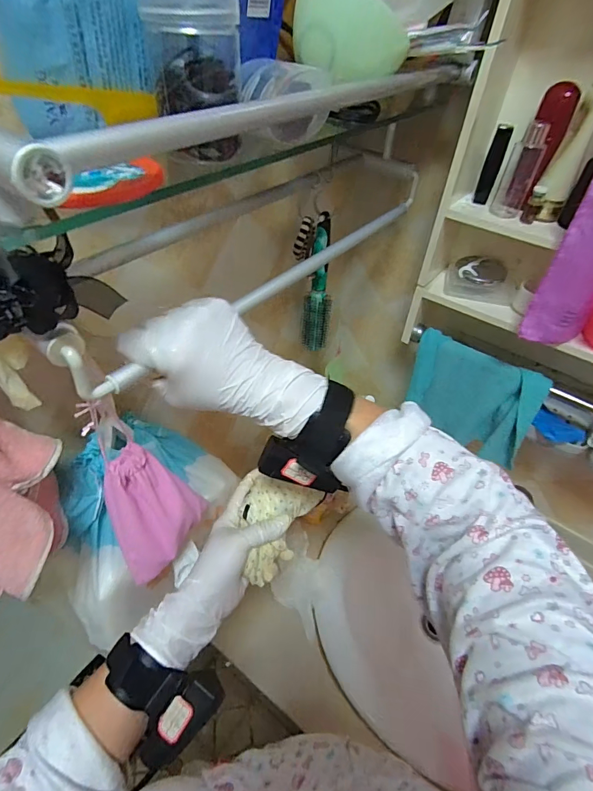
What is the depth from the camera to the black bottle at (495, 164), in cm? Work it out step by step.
Edges: (507, 124), (477, 204)
True size across the line of sight ≈ 10.2 cm
Size in the image = √((507 - 477)² + (204 - 124)²) = 85 px
Focal length ≈ 400 px
Depth = focal length · true size / size in the image = 400 · 10.2 / 85 = 48.0 cm
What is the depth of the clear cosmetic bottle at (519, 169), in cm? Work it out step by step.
Edges: (541, 121), (502, 218)
True size across the line of sight ≈ 12.0 cm
Size in the image = √((541 - 502)² + (218 - 121)²) = 105 px
Depth = focal length · true size / size in the image = 400 · 12.0 / 105 = 45.7 cm
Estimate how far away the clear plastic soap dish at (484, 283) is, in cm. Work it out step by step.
Edges: (444, 277), (515, 289)
True size across the line of sight ≈ 10.1 cm
Size in the image = √((515 - 444)² + (289 - 277)²) = 72 px
Depth = focal length · true size / size in the image = 400 · 10.1 / 72 = 56.1 cm
